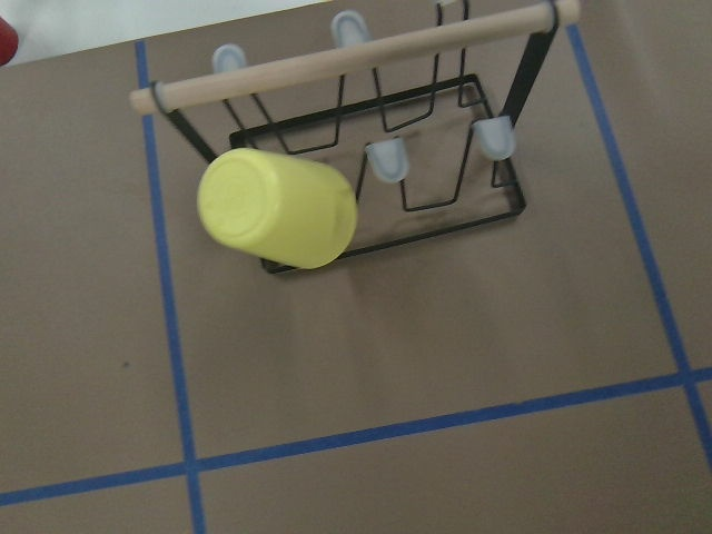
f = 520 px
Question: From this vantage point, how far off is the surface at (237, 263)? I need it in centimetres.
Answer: 44.9 cm

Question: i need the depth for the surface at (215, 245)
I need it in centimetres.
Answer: 45.4 cm

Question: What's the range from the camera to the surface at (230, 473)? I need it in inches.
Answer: 16.4 in

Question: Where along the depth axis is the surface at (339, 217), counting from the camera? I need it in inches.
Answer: 13.2 in

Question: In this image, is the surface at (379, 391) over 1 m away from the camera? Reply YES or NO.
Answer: NO

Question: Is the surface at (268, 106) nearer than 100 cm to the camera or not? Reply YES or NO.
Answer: YES

